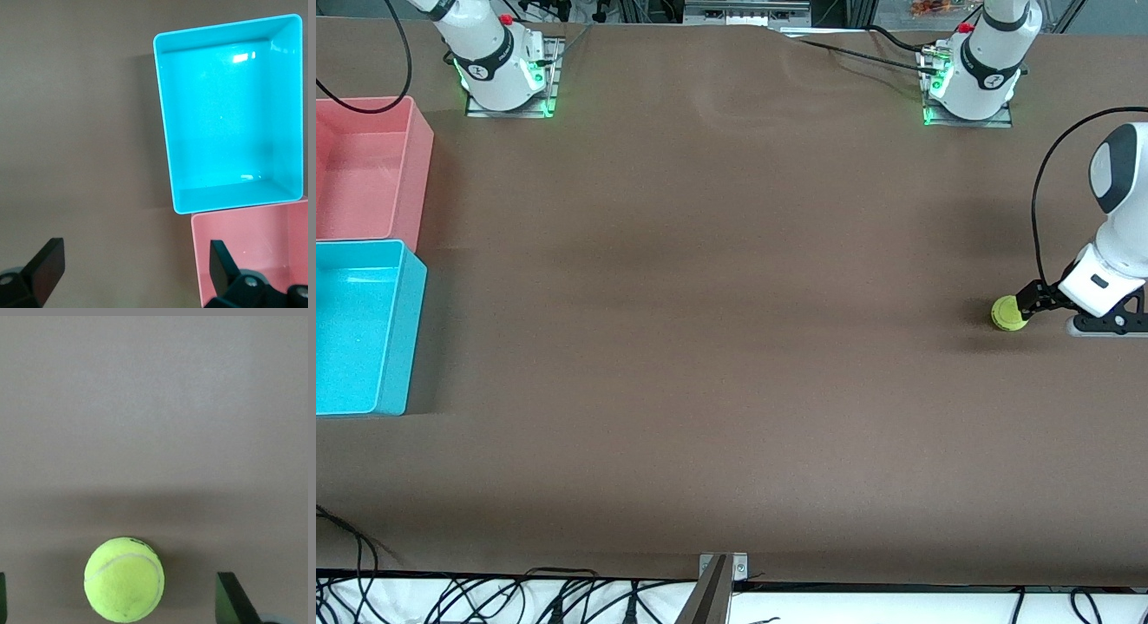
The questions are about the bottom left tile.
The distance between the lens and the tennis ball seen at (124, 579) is 27.2 cm.
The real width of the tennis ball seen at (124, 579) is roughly 6.5 cm.
